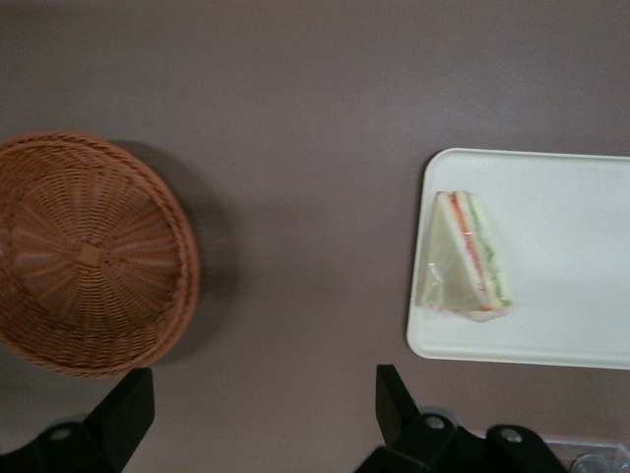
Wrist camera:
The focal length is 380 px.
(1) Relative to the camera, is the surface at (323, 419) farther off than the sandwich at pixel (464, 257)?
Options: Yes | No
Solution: Yes
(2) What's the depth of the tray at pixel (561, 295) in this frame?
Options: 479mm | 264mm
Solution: 479mm
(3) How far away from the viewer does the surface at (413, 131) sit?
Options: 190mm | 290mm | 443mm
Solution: 443mm
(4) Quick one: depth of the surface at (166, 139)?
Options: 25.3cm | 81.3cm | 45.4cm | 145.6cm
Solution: 45.4cm
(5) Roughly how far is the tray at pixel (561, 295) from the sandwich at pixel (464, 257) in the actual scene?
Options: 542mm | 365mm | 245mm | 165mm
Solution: 165mm
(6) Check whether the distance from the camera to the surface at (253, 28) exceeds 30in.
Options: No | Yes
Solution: No
